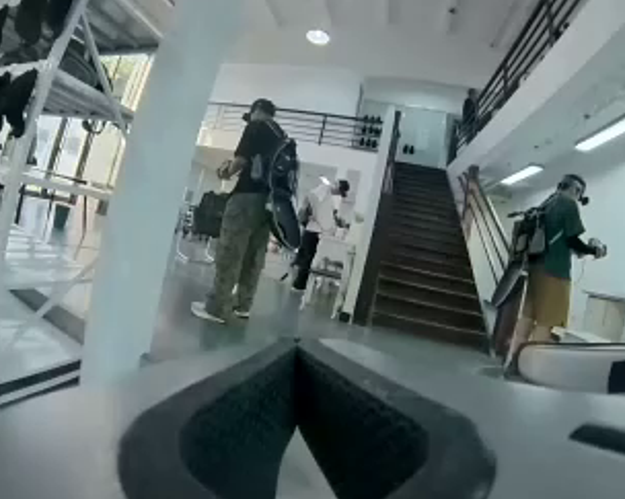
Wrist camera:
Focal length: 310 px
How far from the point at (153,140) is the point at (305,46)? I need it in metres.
7.26
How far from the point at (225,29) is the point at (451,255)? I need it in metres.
3.74
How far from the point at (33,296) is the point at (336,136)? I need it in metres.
6.78
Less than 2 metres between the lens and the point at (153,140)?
yes
